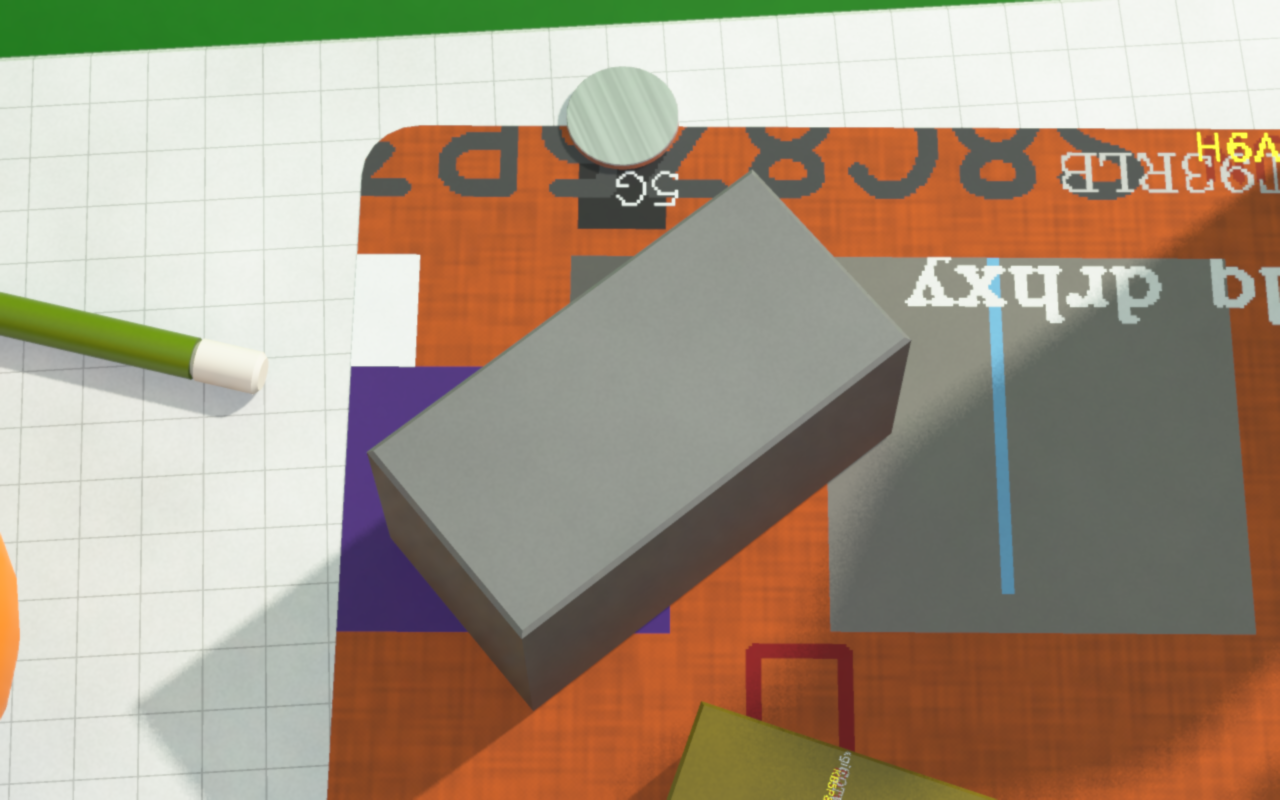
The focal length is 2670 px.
Of the coin at pixel [622, 117] and the block at pixel [641, 437], the more remote from the camera is the coin.
distance from the spot at pixel [411, 493] to the coin at pixel [622, 117] is roughly 113 mm
A string stretched from the block at pixel [641, 437] to the spot at pixel [711, 773] would measure 60 mm.
From the spot at pixel [291, 190] to the spot at pixel [238, 712] it is 109 mm.
